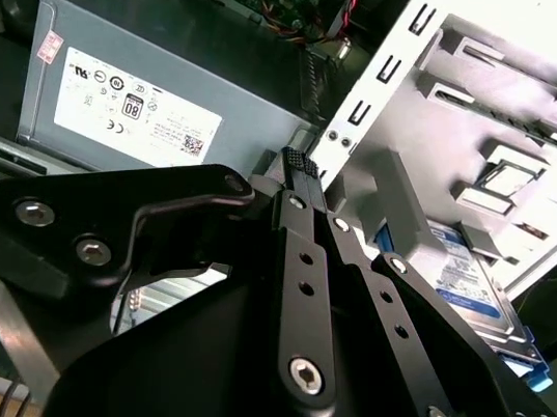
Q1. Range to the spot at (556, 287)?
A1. Somewhere near 1514 millimeters.

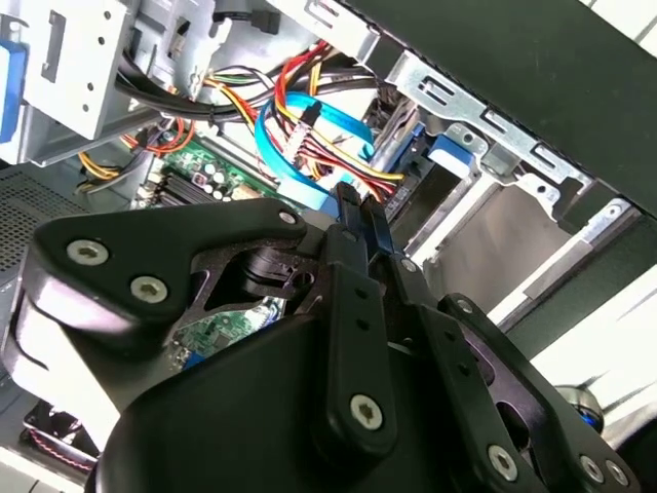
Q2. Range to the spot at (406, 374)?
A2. Somewhere near 88 millimeters.

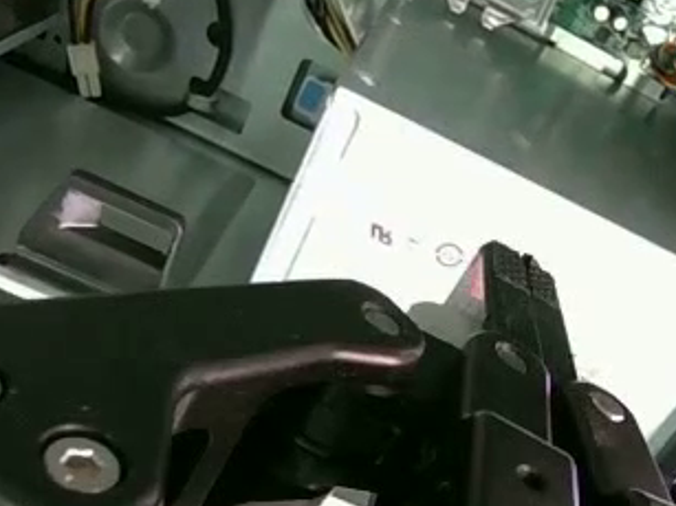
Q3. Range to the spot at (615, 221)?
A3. Somewhere near 205 millimeters.

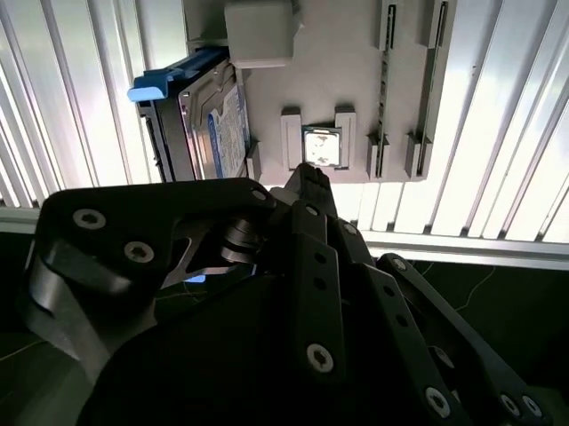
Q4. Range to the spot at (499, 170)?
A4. Somewhere near 337 millimeters.

